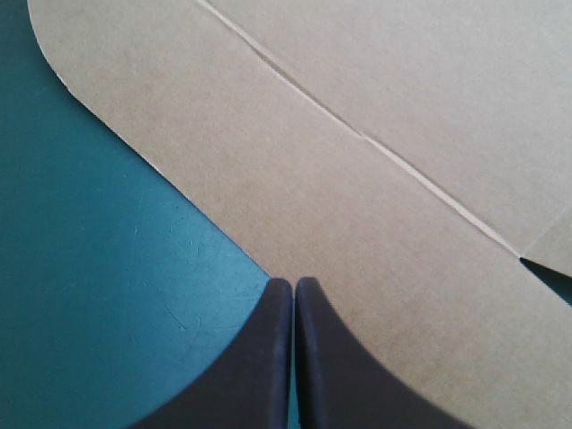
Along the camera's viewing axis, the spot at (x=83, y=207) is 0.268 metres out.
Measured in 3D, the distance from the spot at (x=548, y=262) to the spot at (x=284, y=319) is 0.206 metres.
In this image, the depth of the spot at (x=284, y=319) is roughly 0.096 metres.
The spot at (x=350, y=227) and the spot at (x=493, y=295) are 0.083 metres apart.
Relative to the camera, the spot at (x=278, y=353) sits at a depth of 0.083 metres.
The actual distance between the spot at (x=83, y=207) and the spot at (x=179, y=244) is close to 0.063 metres.
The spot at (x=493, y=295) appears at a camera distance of 0.241 metres.
